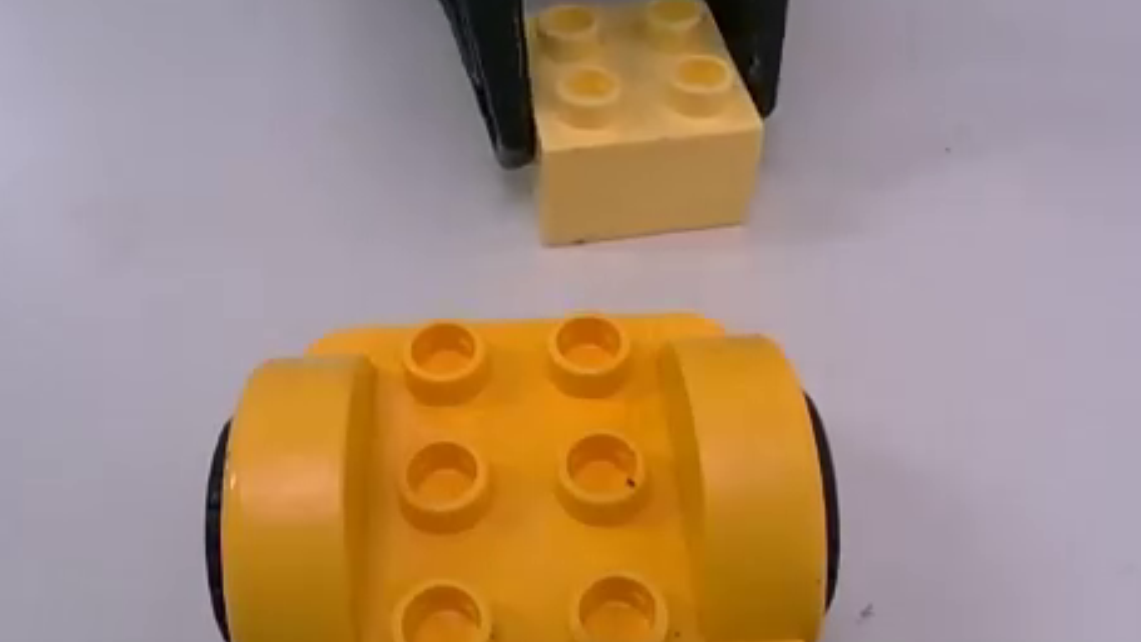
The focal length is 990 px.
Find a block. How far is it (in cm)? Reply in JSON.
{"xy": [648, 119], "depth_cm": 14.0}
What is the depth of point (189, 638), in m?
0.11
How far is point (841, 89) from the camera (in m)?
0.17
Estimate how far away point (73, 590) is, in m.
0.12
